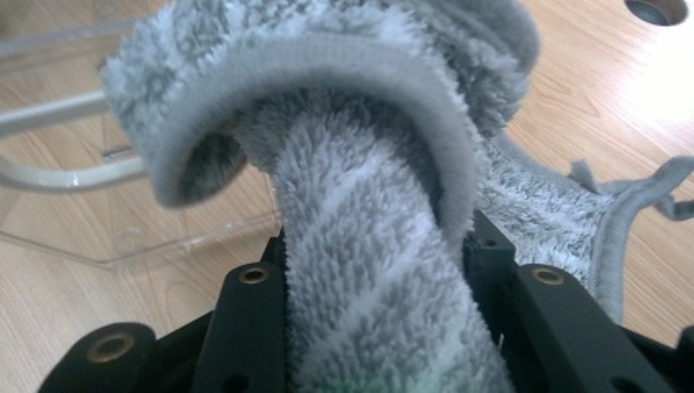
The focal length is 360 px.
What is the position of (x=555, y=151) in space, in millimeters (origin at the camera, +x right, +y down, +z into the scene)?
(141, -30, 238)

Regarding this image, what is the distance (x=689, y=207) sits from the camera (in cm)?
22.3

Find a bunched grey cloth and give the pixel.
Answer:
(344, 164)

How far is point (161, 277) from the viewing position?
0.669ft

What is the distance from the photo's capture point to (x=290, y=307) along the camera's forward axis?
6.6 centimetres

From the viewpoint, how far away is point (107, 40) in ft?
0.894

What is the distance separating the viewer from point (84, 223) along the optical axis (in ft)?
0.708

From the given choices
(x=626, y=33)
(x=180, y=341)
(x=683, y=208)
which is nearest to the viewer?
(x=180, y=341)

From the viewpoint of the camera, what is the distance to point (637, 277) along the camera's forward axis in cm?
20.6

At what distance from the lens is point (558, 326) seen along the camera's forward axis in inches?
2.30

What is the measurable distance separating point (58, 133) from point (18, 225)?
65mm

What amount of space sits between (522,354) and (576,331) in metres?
0.011

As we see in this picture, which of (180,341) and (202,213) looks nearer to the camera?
(180,341)

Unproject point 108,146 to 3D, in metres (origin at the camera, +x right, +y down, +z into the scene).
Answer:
(-0.159, -0.033, 0.236)

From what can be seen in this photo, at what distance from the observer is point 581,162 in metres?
0.232

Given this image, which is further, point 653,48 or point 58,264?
point 653,48

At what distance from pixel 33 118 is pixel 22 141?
1.9cm

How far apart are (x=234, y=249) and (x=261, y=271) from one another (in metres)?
0.144
